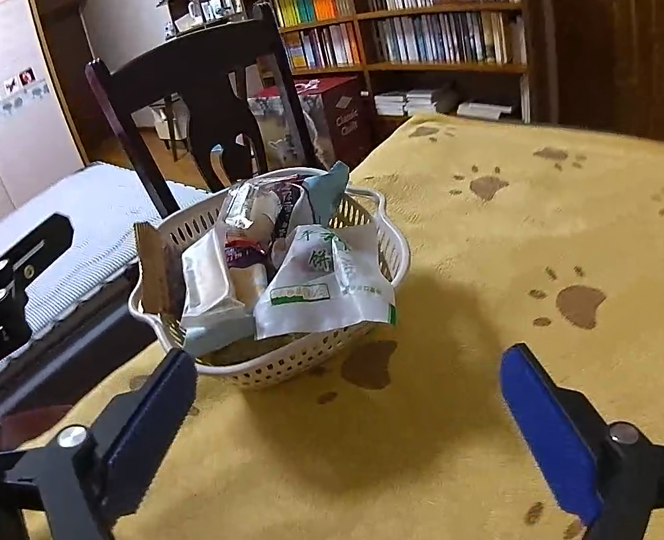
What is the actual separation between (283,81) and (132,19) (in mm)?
3913

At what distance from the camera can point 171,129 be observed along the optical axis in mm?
3062

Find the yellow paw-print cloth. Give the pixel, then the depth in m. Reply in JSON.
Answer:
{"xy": [617, 263], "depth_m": 0.275}

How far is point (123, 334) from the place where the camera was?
112.0cm

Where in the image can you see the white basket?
(285, 369)

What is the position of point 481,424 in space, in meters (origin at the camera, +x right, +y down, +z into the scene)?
(0.087, 0.093, 0.218)

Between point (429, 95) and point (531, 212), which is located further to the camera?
point (429, 95)

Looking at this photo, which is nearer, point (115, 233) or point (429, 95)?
point (115, 233)

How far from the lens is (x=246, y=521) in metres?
0.196

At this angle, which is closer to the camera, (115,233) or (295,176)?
(295,176)

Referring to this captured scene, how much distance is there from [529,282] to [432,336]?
3.56 inches

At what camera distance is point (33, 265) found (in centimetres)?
13.9

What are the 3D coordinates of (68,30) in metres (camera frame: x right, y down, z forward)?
(-3.698, -3.168, 4.018)

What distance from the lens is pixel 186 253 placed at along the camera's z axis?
0.254 metres

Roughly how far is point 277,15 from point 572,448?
2.468m

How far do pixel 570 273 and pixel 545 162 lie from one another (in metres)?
0.180

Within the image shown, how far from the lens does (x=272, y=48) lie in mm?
761

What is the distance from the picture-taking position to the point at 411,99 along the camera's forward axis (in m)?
1.738

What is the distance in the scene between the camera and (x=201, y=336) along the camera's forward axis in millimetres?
221
